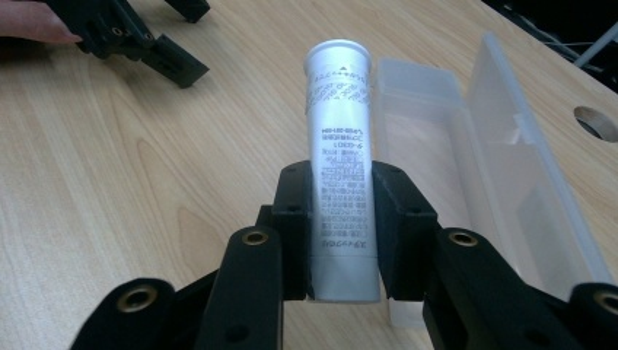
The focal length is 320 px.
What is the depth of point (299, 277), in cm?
8.0
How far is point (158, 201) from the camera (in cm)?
18.7
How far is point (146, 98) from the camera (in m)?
0.228
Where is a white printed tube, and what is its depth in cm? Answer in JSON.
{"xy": [337, 61], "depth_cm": 11.6}
